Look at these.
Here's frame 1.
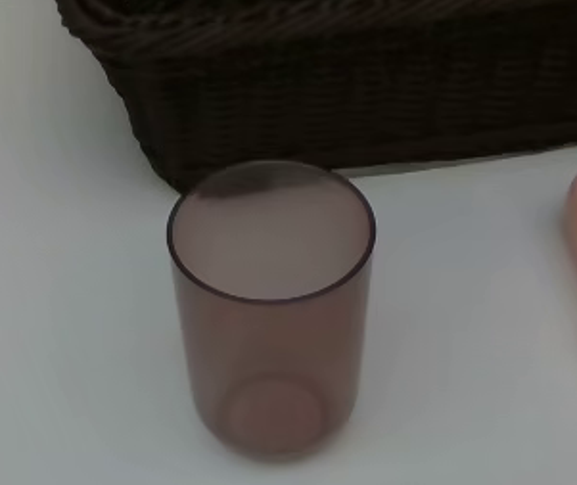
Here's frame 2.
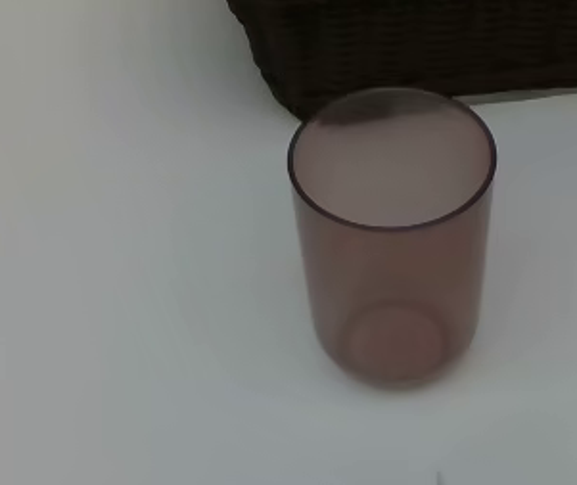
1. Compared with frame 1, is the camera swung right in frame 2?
no
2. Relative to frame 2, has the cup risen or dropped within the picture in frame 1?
dropped
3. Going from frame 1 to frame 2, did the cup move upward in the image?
yes
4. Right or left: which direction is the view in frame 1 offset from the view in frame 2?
right
